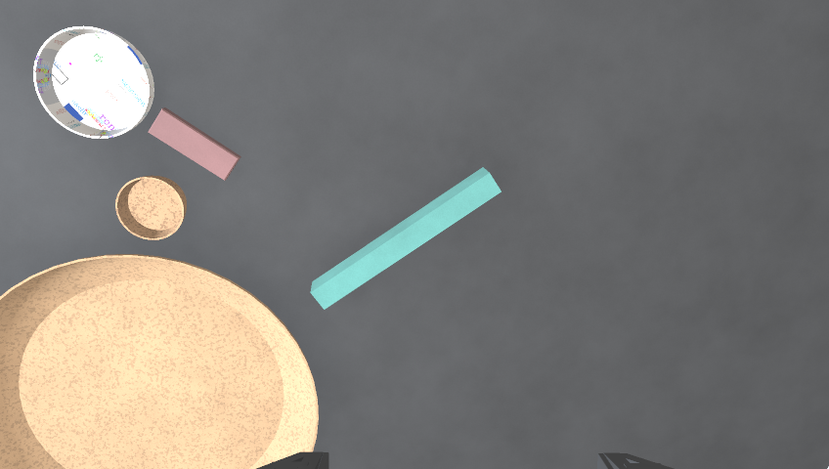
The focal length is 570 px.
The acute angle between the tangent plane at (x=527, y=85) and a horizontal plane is 0 deg.
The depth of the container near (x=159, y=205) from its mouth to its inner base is 1.3 cm.
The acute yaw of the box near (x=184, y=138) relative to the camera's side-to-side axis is 36 deg.
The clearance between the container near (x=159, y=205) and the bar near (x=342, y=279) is 9.5 cm.
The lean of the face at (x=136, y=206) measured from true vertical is 90 deg.
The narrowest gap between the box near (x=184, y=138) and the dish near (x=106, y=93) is 0.6 cm.
